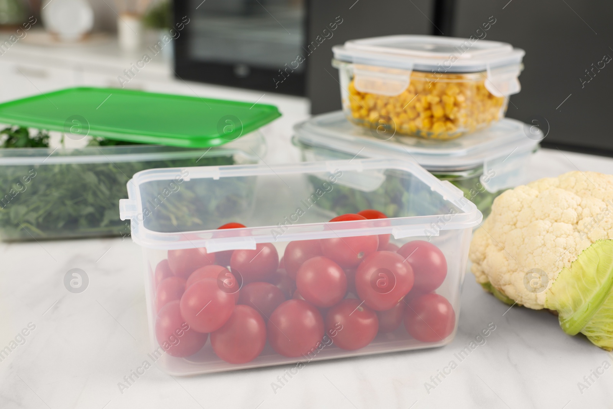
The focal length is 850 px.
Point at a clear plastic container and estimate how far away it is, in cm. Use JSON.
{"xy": [274, 235], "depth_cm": 47.0}
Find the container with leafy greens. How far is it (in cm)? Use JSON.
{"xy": [438, 157], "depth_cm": 60.8}
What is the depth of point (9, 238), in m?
0.614
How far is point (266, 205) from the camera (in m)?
0.653
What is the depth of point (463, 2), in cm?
78.2
